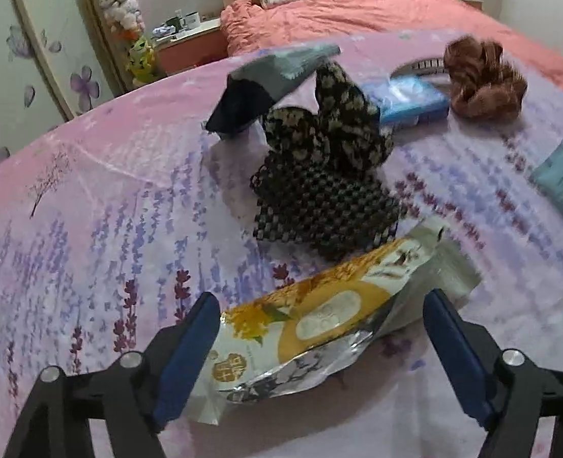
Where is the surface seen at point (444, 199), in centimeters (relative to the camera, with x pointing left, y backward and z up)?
(-9.7, -16.9, 1.7)

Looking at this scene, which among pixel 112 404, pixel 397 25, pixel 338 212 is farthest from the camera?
pixel 397 25

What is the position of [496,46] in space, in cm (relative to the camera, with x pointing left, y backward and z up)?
(-18.9, -19.6, 16.7)

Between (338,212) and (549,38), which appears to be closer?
(338,212)

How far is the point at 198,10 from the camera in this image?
160.8cm

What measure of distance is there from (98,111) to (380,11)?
143.7 centimetres

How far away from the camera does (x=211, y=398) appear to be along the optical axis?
10.7cm

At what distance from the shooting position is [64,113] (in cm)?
114.7

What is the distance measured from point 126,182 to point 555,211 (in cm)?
32.3

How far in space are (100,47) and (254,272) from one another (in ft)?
7.008

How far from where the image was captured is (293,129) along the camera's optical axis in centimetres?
17.6

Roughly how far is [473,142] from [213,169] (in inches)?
7.74

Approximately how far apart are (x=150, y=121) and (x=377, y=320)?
0.299 metres

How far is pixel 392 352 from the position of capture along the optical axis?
12.4 cm

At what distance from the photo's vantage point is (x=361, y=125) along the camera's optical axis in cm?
16.6

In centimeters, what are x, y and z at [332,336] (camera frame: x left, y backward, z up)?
(-1.8, -10.7, -3.9)

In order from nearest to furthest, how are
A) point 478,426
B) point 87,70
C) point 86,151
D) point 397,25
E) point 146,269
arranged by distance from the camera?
point 478,426 < point 146,269 < point 86,151 < point 397,25 < point 87,70

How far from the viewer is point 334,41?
1.160ft

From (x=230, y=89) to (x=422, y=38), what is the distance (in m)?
0.308

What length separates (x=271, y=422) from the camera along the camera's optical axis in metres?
0.115

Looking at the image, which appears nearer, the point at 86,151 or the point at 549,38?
the point at 86,151

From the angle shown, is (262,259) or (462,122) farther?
(462,122)

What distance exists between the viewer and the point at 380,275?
116 millimetres
